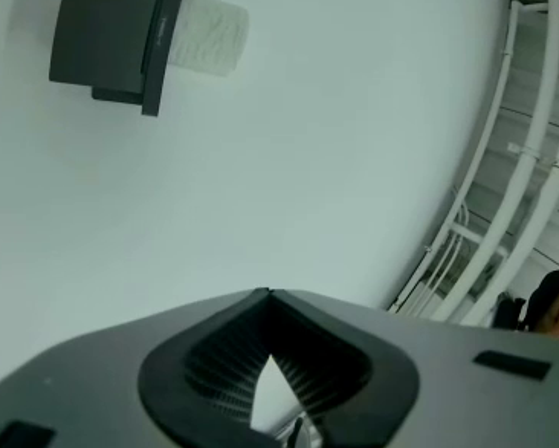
Q1. Could you estimate how far the spot at pixel (271, 300) is from the camera?
A1. The spot at pixel (271, 300) sits about 4.2 in away.

Q2. how far away is the spot at pixel (179, 317) from the camera in this shot
A2. 3.3 in, roughly.

Q3. The spot at pixel (223, 298) is less than 2 in from camera, true? (yes/no)
A3. No.

Q4. How much distance lies between the spot at pixel (271, 300) and the spot at pixel (177, 355), point to point?
A4. I get 2.0 in.

Q5. what depth is the spot at pixel (199, 332) at
A5. That's 3.0 in.

Q6. Estimate how far from the lens the spot at pixel (177, 355) is.
A6. Depth: 2.5 in.

Q7. Along the viewing direction, how far away is the spot at pixel (249, 305)?
A7. Roughly 3.9 in from the viewpoint.

Q8. What's the camera depth reading for the spot at pixel (410, 335)?
A8. Somewhere near 2.8 in.

